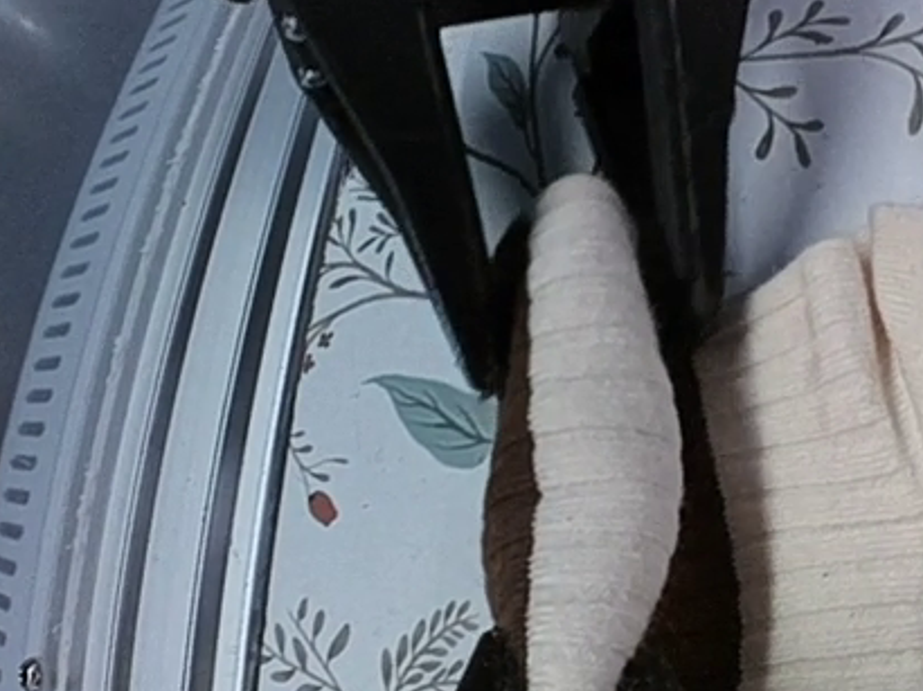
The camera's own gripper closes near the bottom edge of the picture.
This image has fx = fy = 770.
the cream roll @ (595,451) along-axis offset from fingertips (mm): 8
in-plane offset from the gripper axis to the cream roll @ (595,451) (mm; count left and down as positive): (-3, -30)
